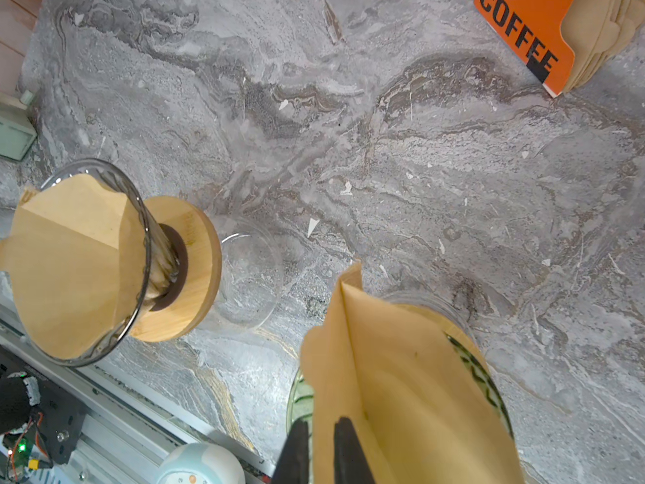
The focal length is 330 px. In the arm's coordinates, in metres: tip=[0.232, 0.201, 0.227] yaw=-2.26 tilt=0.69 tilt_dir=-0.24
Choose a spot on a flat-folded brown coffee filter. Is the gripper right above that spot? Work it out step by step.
Flat-folded brown coffee filter: pixel (70, 256)
Where the gripper would land: (317, 436)
Error right in the image ≈ -0.153 m
Error up in the image ≈ 0.059 m
Image right, in the arm's axes = (cos(yaw), sin(yaw)) = (cos(-2.26), sin(-2.26)) = (-0.636, -0.772)
Image up, in the arm's axes = (-sin(yaw), cos(yaw)) = (0.772, -0.636)
Move = error right × image right + error up × image up = -0.153 × (-0.636, -0.772) + 0.059 × (0.772, -0.636) = (0.143, 0.081) m
Target = tip + move = (0.232, 0.201) + (0.143, 0.081) = (0.375, 0.282) m
Distance to move = √(0.143² + 0.081²) = 0.164 m
Lined up (within 0.02 m)? 0.164 ≥ 0.02, so no
